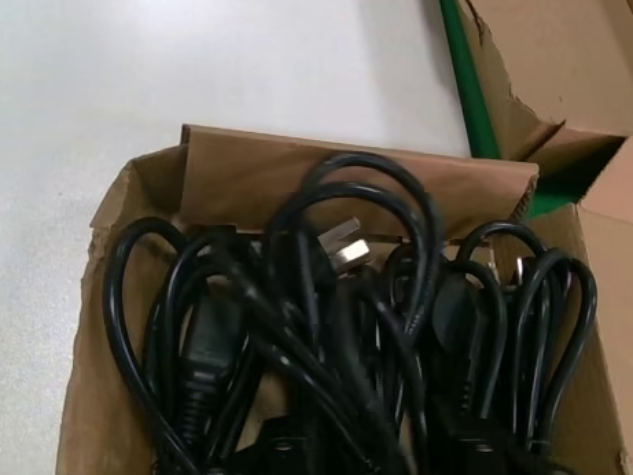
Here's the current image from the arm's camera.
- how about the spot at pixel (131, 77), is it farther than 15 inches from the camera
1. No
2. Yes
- 1
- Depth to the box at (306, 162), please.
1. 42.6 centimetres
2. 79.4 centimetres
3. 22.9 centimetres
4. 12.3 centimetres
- 3
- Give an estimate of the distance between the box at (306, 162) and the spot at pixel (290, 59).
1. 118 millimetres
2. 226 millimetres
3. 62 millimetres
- 1
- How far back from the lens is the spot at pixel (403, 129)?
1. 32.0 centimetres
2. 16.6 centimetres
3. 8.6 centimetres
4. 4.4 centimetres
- 1
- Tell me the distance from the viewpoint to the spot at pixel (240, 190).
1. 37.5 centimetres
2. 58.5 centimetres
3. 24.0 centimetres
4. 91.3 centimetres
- 3
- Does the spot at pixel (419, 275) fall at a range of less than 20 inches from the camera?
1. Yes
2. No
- 1
